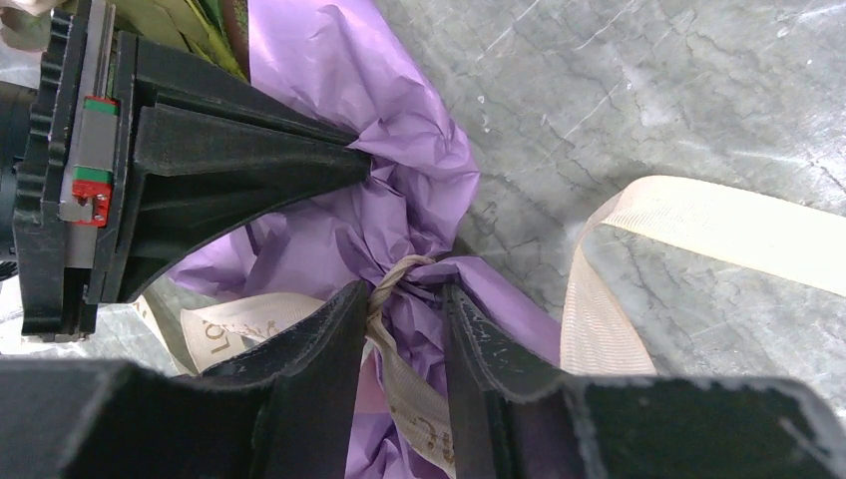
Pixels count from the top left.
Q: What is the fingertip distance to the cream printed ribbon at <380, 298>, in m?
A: ~0.009 metres.
